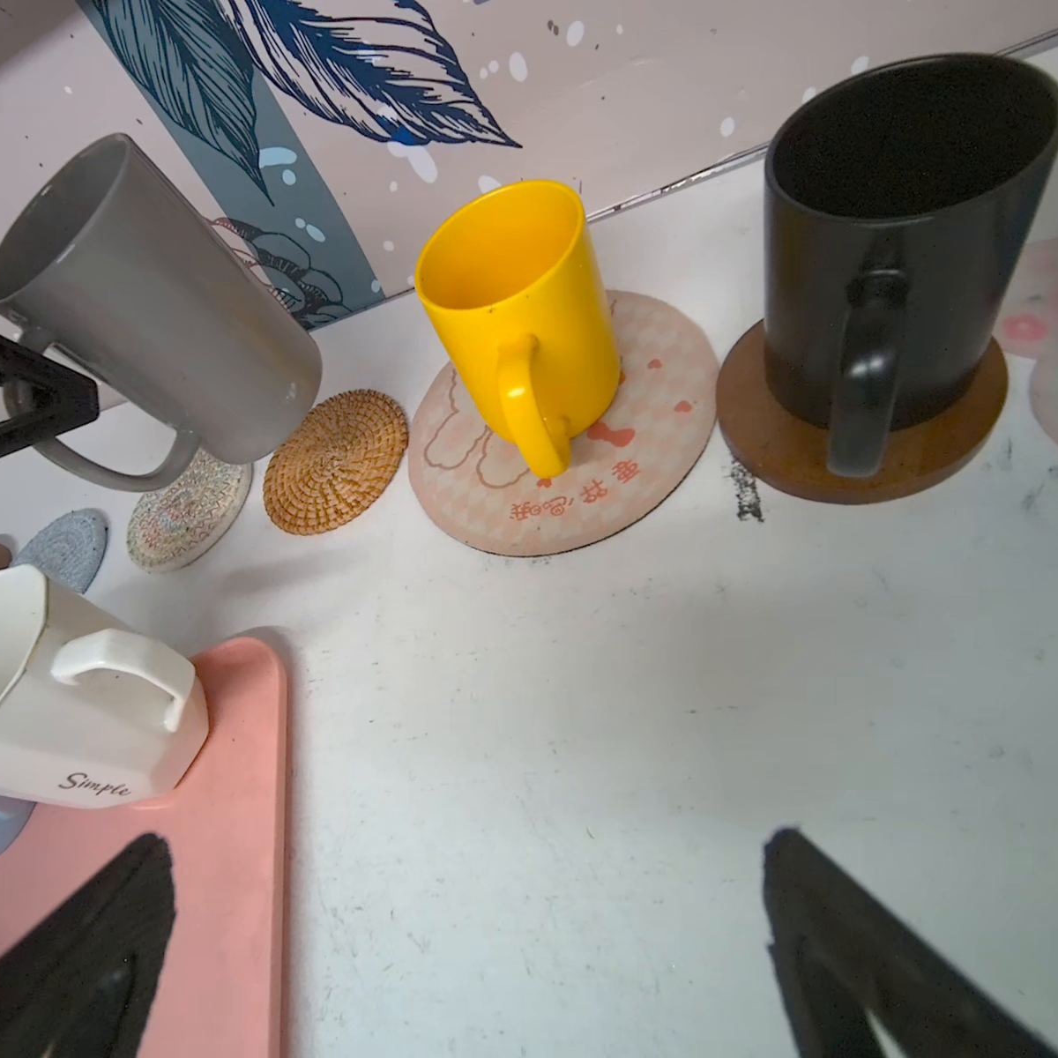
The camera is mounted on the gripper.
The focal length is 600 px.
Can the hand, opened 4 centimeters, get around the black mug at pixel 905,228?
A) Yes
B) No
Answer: B)
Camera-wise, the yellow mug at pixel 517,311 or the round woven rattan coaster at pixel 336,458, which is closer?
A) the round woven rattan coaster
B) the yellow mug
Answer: B)
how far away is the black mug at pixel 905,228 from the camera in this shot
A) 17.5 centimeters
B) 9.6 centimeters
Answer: A)
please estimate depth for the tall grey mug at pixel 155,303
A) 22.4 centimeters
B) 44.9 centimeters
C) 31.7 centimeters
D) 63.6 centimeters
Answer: A)
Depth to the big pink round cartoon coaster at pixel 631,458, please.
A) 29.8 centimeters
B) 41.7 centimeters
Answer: A)
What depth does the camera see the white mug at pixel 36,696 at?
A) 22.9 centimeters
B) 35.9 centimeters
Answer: A)
